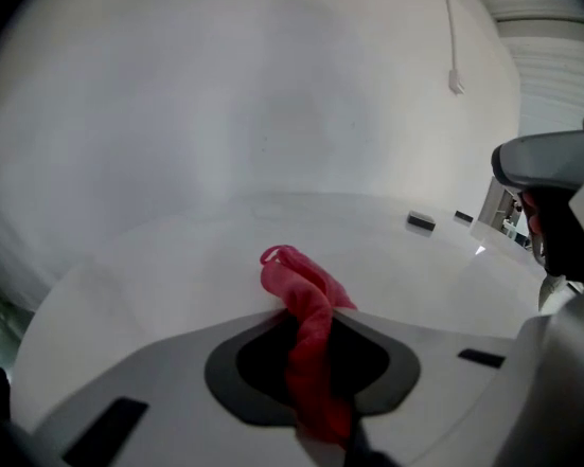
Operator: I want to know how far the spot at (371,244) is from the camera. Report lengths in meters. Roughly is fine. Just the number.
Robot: 0.23
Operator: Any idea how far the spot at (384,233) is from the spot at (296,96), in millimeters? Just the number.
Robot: 362
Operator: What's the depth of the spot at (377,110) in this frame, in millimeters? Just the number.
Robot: 353
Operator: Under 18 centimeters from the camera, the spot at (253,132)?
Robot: no
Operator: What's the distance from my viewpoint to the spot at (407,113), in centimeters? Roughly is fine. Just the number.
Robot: 37
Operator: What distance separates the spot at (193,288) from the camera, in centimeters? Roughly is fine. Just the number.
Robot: 14
